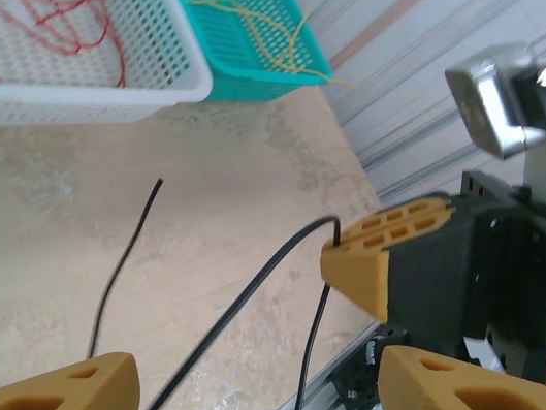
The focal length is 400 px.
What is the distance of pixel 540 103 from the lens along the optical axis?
15.5 centimetres

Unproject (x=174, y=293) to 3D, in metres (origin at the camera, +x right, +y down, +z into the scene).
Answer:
(-0.104, 0.094, 0.419)

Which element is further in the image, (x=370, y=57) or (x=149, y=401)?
(x=370, y=57)

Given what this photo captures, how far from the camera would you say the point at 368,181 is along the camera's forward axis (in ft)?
2.643

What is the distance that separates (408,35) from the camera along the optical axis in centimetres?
78.1

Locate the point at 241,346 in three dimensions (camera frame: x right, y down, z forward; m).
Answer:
(-0.036, 0.160, 0.447)

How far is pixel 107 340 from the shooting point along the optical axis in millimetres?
354

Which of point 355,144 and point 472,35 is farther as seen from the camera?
point 355,144

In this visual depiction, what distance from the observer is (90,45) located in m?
0.466

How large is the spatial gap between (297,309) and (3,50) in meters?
0.445

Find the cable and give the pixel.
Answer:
[229, 314]

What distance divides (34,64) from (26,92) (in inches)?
6.14

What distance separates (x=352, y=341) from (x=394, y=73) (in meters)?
0.523

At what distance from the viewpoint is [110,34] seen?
49.0 centimetres

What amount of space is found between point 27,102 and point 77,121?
0.418 feet

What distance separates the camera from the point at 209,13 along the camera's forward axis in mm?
671

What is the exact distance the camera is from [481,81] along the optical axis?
16.2 cm

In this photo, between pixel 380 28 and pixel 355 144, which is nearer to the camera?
pixel 380 28
